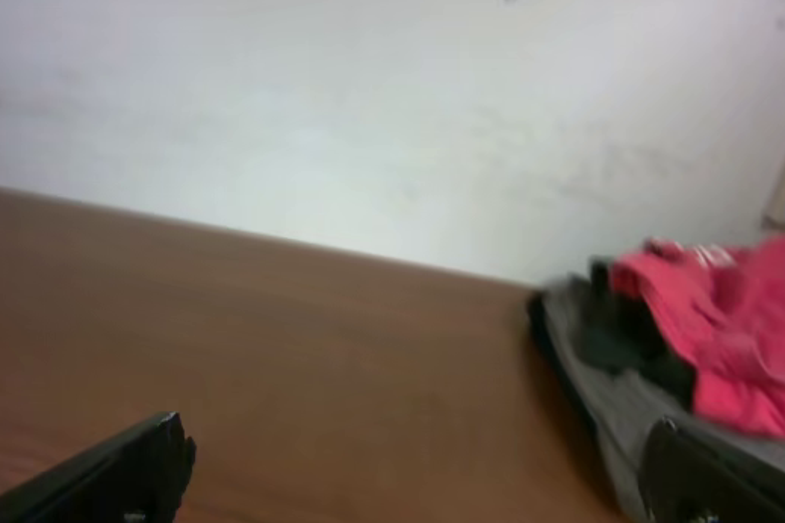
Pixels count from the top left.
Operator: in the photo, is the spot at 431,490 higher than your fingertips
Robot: No.
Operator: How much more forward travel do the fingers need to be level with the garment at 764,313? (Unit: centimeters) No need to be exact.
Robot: Approximately 26 centimeters.
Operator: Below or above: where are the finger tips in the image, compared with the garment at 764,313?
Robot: The finger tips appear below the garment at 764,313 in the image.
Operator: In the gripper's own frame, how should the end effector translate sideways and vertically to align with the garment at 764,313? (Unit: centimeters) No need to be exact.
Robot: Go 27 centimeters right and 13 centimeters down.
